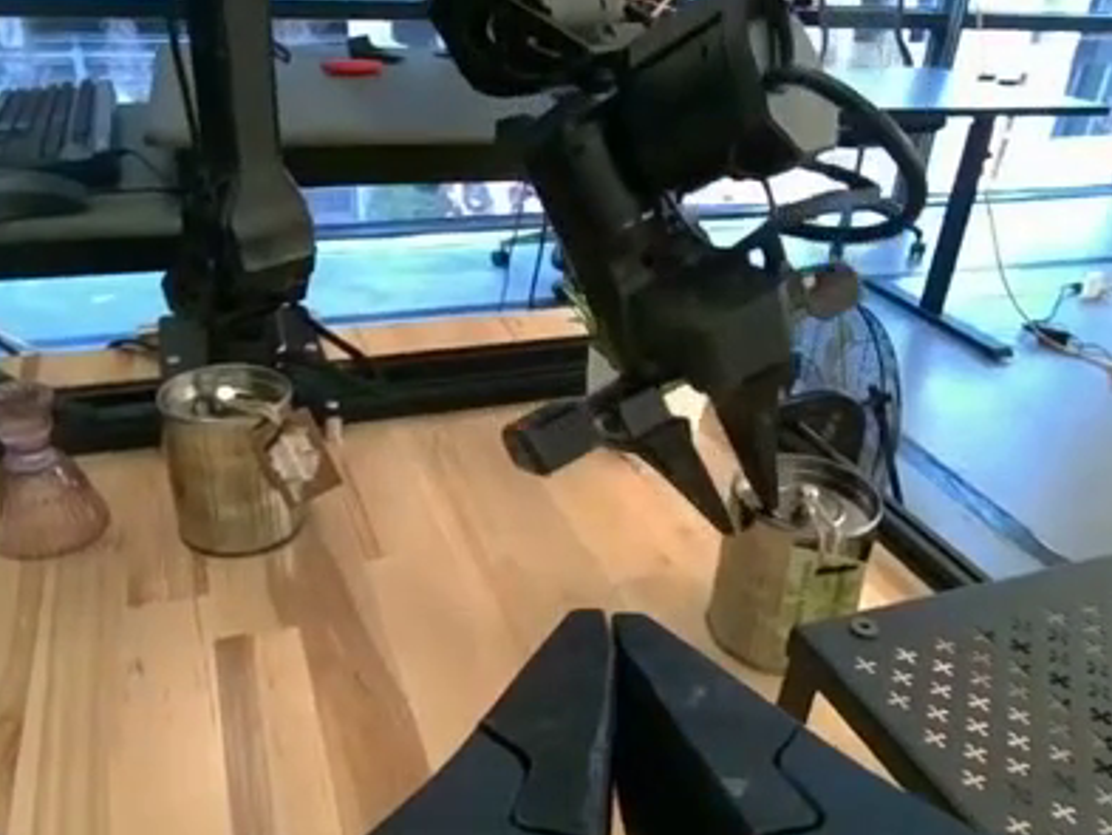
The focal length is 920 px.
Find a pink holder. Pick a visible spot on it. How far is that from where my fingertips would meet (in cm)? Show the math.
Where the fingertips would meet: pixel (621, 646), depth ≈ 10.9 cm
Pink holder: pixel (41, 488), depth ≈ 54.3 cm
Ahead = object depth - fingertip depth = 54.3 - 10.9 = 43.4 cm
Right of the fingertips ≈ -30.4 cm
Down from the fingertips ≈ -2.0 cm
Total distance = √(ahead² + right² + down²) = √(43.4² + (-30.4)² + (-2.0)²) = 53.0 cm
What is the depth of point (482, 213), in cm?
356.1
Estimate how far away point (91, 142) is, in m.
1.011
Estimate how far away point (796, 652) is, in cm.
30.7
